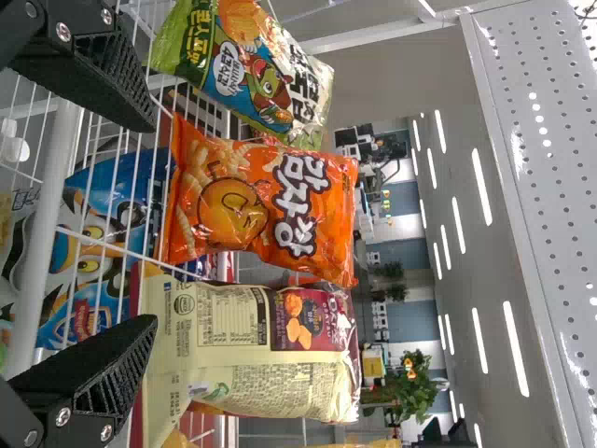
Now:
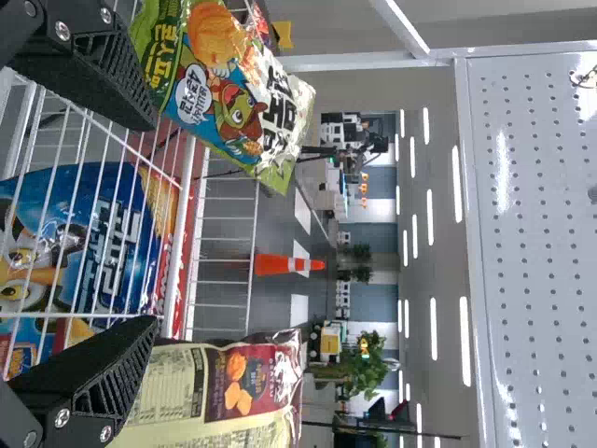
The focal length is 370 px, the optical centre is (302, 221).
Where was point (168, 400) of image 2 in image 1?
[236, 327]
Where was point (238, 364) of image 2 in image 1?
[295, 302]
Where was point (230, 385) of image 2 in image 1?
[290, 320]
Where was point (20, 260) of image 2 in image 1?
[90, 237]
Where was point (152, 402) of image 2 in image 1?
[222, 328]
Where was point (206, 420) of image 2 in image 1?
[272, 348]
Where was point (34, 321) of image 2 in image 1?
[105, 288]
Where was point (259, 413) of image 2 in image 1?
[320, 349]
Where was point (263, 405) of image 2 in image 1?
[323, 343]
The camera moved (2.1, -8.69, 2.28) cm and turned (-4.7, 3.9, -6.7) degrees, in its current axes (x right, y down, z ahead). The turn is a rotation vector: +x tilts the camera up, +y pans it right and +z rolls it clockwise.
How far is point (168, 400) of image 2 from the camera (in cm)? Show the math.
In image 1: (236, 327)
Lens distortion: small
With the camera's turn undone = (236, 327) rotated by (4.7, -3.9, 6.7) degrees = (201, 286)
Shift in y = 286 - 400 = -114 px
Pixels from centre = 286 - 221 = 65 px
Depth = (focal length × move down - pixels from centre × move ahead) / shift = (370 × (-8.69) - 65 × 2.28) / (-114) = (-3215.3 - 148.2) / (-114) = -3363.5 / (-114) = 29.5 cm
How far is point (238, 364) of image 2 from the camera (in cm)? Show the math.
In image 1: (295, 302)
Lens distortion: small
With the camera's turn undone = (295, 302) rotated by (4.7, -3.9, 6.7) degrees = (262, 268)
Shift in y = 268 - 364 = -96 px
Pixels from centre = 268 - 221 = 47 px
Depth = (focal length × move down - pixels from centre × move ahead) / shift = (370 × (-8.69) - 47 × 2.28) / (-96) = (-3215.3 - 107.16) / (-96) = -3322.46 / (-96) = 34.6 cm
